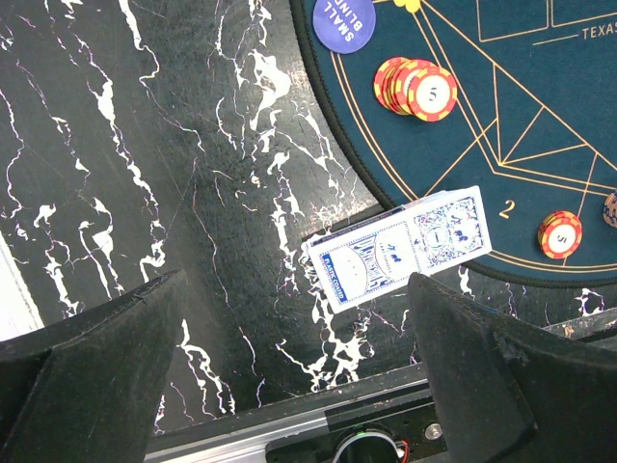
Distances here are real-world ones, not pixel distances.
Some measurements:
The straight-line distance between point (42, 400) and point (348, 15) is 30cm.
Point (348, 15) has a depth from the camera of 28cm.
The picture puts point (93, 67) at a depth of 28cm.
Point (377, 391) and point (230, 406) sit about 15cm from each other.
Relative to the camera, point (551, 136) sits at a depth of 33cm.
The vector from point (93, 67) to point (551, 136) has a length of 38cm.
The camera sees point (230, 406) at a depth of 37cm.
